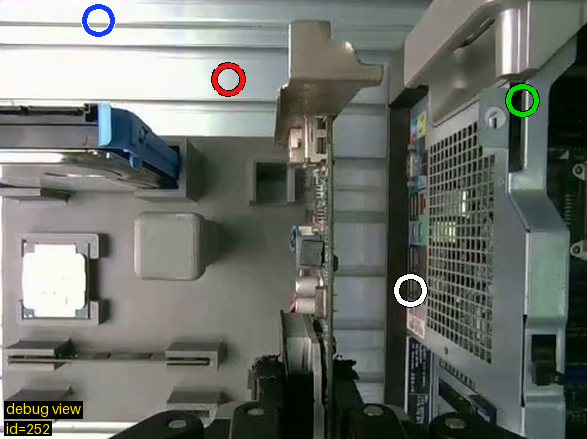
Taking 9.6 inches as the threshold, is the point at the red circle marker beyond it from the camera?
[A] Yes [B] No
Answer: [A]
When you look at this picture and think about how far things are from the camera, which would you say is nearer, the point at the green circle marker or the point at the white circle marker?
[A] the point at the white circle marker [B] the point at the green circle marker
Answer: [B]
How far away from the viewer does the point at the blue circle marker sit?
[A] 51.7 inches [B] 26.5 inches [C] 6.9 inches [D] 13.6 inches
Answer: [D]
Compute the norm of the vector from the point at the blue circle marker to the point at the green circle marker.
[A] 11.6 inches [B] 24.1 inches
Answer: [A]
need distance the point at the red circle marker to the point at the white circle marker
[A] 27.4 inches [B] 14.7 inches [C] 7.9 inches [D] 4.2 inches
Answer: [C]
